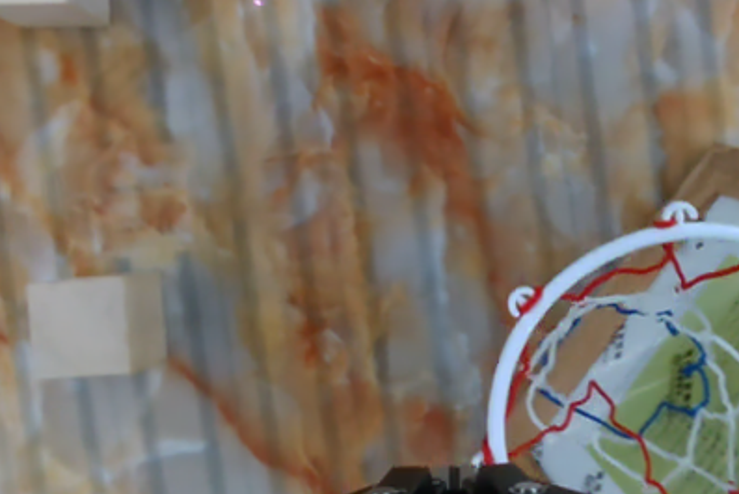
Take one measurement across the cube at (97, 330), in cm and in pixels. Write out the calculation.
Physical span ≈ 5.7 cm
Edge pixels: (93, 279), (102, 373)
Span in pixels = √((102 - 93)² + (373 - 279)²) = 94 px
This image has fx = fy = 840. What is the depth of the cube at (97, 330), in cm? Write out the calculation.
Depth = focal length × physical span / span in pixels = 840 × 5.7 / 94 = 50.9 cm
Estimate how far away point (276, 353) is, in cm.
56.5
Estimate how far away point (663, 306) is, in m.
0.507
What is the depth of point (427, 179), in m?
0.558
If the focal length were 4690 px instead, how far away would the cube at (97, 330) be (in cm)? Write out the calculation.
Depth = focal length × physical span / span in pixels = 4690 × 5.7 / 94 = 284.4 cm
